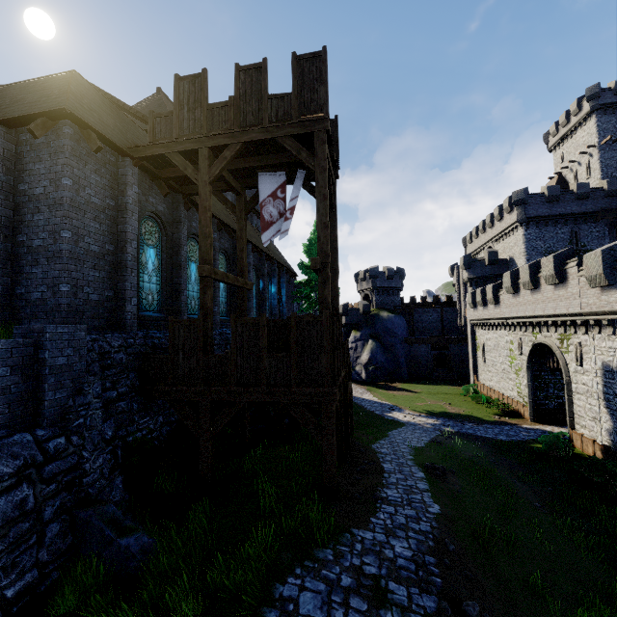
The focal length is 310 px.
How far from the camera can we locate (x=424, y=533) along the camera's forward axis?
24.6 feet

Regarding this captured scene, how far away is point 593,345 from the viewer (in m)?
17.7

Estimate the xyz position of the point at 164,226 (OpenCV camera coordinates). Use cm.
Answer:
(-592, -338, 1266)

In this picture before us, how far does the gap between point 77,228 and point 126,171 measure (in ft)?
9.22

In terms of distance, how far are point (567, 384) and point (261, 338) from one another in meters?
21.4

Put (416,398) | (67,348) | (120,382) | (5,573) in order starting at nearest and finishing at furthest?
(5,573) → (67,348) → (120,382) → (416,398)

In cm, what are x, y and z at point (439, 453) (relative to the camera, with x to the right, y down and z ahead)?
(681, 757, 1609)

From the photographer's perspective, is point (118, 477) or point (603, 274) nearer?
point (118, 477)

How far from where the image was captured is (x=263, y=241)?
12523mm

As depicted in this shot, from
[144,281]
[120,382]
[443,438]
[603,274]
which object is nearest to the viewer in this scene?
[120,382]

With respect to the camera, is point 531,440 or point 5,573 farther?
point 531,440

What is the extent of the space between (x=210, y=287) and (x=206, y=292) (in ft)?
0.66

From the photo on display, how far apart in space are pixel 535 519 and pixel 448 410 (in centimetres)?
1739

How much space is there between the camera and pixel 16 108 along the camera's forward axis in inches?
356

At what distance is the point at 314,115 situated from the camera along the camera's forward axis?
937cm

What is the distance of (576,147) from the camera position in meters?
45.0

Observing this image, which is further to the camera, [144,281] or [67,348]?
[144,281]

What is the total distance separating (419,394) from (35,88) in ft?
121

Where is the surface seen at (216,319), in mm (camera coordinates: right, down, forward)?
(-4775, 575, 16000)

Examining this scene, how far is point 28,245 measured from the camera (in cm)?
876

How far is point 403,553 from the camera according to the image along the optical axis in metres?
6.70

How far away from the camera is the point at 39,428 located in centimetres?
664

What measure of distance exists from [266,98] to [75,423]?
10.4 meters
